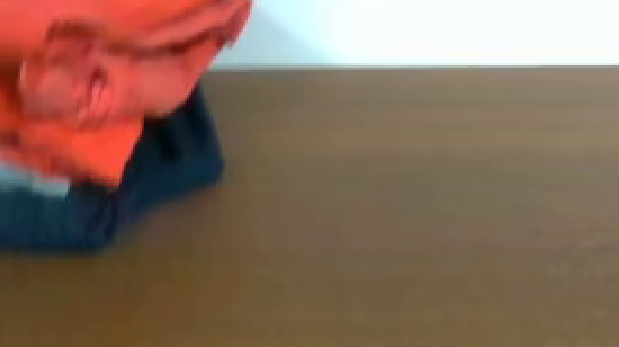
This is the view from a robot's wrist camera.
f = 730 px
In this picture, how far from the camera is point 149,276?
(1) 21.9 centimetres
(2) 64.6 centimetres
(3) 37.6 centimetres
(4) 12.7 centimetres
(3)

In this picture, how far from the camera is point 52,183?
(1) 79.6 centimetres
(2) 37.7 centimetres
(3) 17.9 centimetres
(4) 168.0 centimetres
(2)

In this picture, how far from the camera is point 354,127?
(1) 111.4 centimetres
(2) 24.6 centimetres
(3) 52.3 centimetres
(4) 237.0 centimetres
(3)

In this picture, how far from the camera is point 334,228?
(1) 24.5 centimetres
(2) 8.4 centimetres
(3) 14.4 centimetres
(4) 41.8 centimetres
(4)

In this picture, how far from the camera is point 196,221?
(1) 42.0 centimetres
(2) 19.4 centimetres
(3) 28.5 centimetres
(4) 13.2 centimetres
(1)

